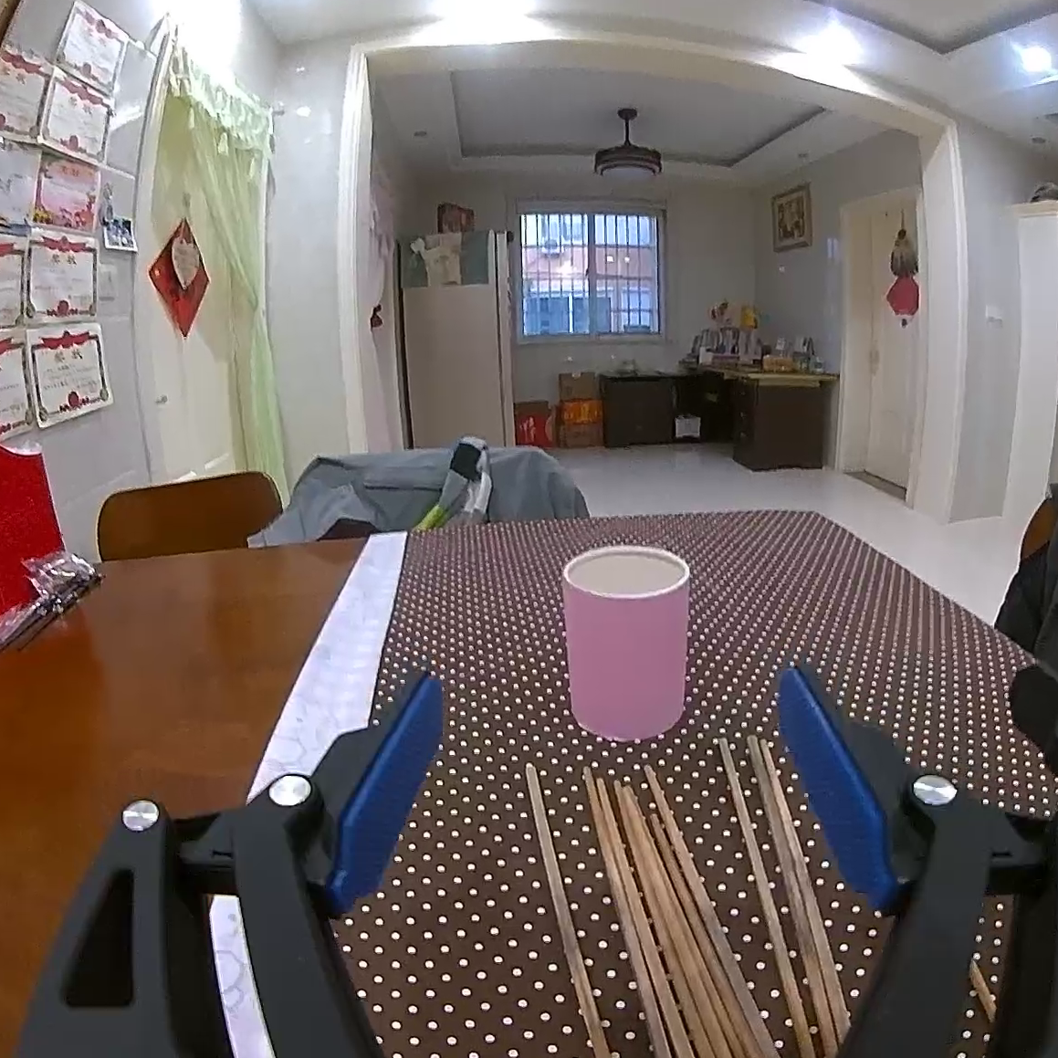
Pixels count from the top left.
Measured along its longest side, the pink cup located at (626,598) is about 5.1 inches.
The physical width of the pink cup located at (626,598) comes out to 2.9 inches.
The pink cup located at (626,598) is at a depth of 12.4 inches.
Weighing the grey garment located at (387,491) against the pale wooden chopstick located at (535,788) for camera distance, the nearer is the pale wooden chopstick.
